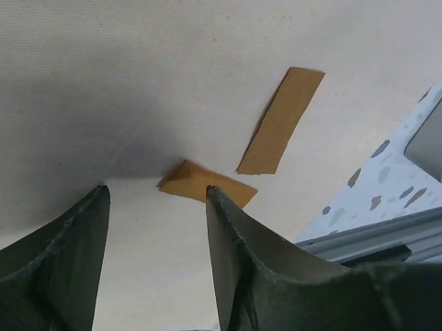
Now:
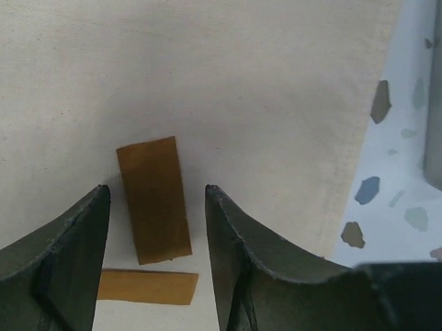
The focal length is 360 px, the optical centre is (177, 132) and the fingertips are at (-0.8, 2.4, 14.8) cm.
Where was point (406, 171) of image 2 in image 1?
[402, 141]
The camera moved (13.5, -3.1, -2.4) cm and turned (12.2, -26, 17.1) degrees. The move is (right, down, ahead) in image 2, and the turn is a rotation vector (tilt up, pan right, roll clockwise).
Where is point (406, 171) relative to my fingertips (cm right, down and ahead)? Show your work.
Same point in image 1: (402, 141)
Lens distortion: small
With the camera's turn undone = (402, 141) rotated by (-12.2, 26, -17.1) degrees = (755, 105)
Disparity in x = 755 - 406 = 349 px
Pixels from centre = 755 - 177 = 578 px
Depth = (focal length · move right - pixels from centre · move ahead) / disparity = (360 · 13.5 - 578 · (-2.4)) / 349 = (4860 - (-1387.2)) / 349 = 6247.2 / 349 = 17.9 cm
Right of the camera = (x - centre x) · depth / focal length = (406 - 177) · 17.9 / 360 = 11.4 cm
Down from the camera = (y - centre y) · depth / focal length = (171 - 132) · 17.9 / 360 = 1.9 cm
From the fingertips = (right, down, depth) - fingertips = (11.4, 1.9, 17.9) - (-0.8, 2.4, 14.8) = (12.2, -0.5, 3.1) cm
Between the fingers? no
